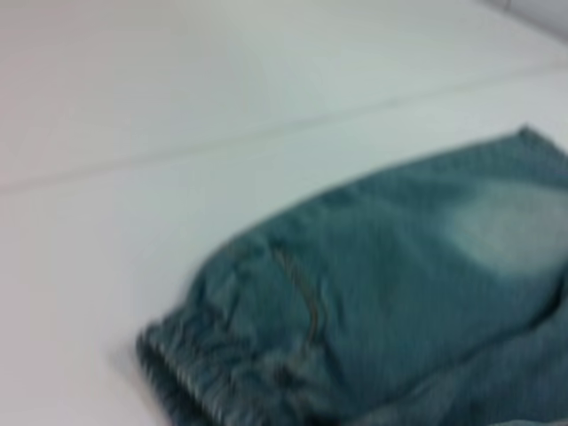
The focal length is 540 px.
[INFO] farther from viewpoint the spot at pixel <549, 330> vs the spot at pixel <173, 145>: the spot at pixel <173, 145>
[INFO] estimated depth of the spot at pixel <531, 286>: 398 mm
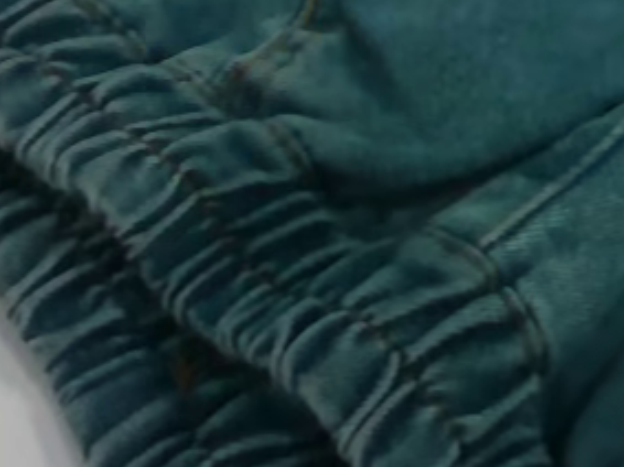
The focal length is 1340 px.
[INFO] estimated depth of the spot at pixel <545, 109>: 300 mm
